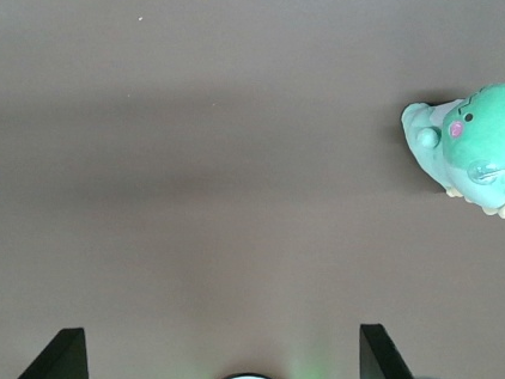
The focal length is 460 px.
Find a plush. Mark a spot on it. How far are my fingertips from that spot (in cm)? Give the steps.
Where the fingertips would meet: pixel (223, 334), depth ≈ 16.4 cm
Plush: pixel (486, 145), depth ≈ 43.6 cm
Forward = object depth − fingertip depth = 43.6 − 16.4 = 27.2 cm
Right of the fingertips ≈ 23.1 cm
Down from the fingertips ≈ -7.9 cm
Straight-line distance = √(forward² + right² + down²) = √(27.2² + 23.1² + (-7.9)²) = 36.5 cm
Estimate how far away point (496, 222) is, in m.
0.64
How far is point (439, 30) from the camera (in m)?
0.56
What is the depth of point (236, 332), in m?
0.71
